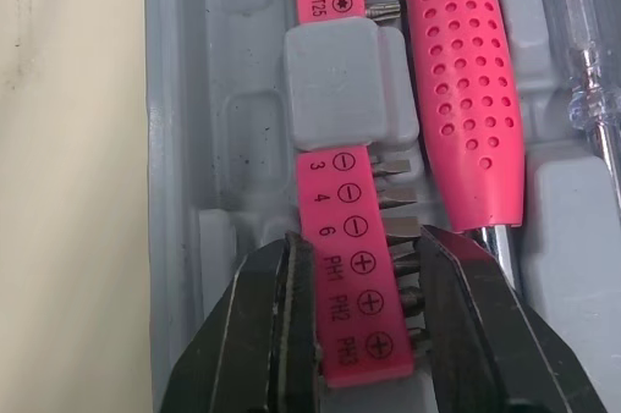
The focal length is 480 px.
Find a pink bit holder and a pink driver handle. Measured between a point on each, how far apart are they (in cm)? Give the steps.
Pink bit holder: pixel (346, 269), depth ≈ 9.4 cm
Pink driver handle: pixel (456, 84), depth ≈ 10.3 cm
Difference in the image plane ≈ 4.5 cm
Depth difference = 10.3 - 9.4 = 0.9 cm
Total distance = √(difference in the image plane² + depth difference²) = √(4.5² + 0.9²) = 4.6 cm
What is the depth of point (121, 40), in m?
0.134
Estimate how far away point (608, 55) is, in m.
0.108
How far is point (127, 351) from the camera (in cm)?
11.7
